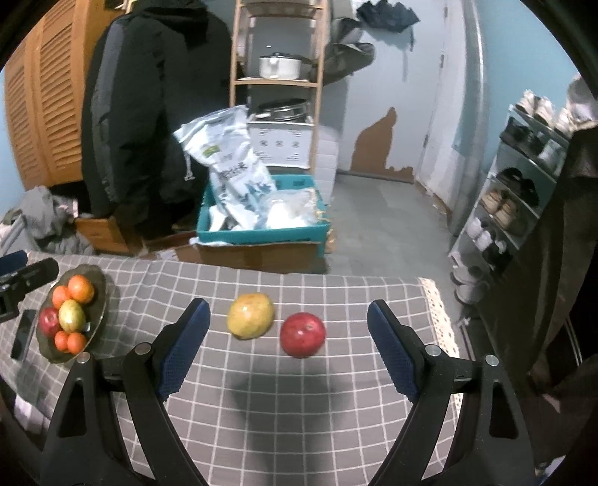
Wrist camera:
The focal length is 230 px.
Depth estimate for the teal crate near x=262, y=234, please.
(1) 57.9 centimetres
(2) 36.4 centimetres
1

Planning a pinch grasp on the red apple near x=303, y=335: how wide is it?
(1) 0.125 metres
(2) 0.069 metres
2

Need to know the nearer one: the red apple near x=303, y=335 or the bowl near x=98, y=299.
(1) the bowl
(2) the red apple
2

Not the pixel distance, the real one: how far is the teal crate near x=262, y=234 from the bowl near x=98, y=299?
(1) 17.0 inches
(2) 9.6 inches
1

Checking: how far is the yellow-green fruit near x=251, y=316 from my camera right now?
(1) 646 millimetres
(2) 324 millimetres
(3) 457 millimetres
2

